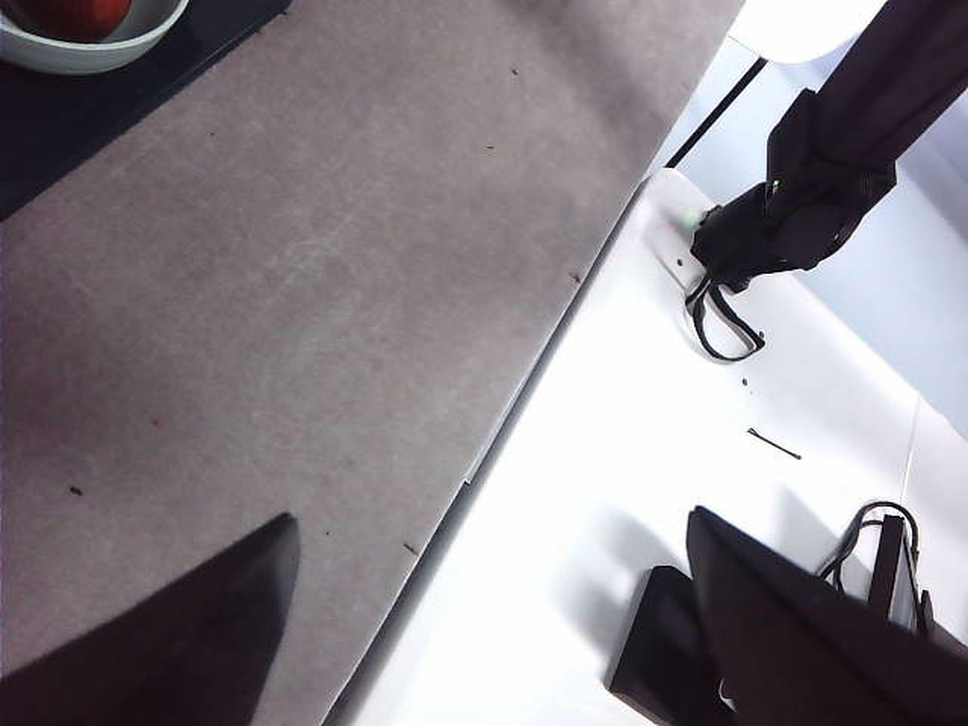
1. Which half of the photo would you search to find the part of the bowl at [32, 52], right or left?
left
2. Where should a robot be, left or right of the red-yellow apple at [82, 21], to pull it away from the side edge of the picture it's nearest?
right
